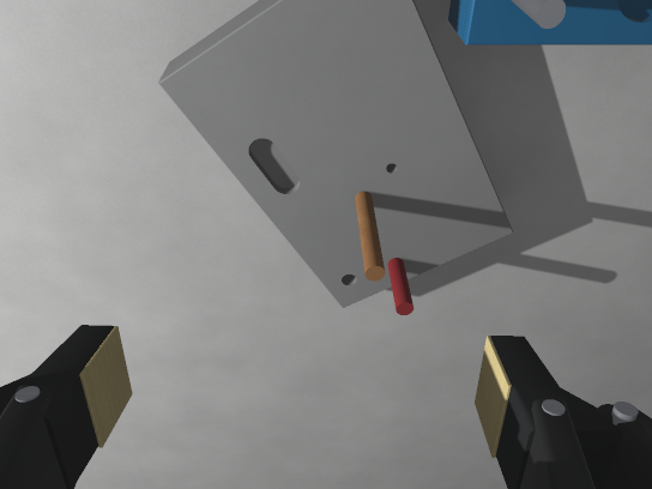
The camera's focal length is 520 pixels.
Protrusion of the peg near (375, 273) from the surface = 4.7 cm
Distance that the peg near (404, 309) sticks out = 2.9 cm
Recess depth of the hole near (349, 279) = 0.7 cm
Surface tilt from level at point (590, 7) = 0 degrees
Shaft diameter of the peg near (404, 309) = 0.7 cm
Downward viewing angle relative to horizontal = 53 degrees
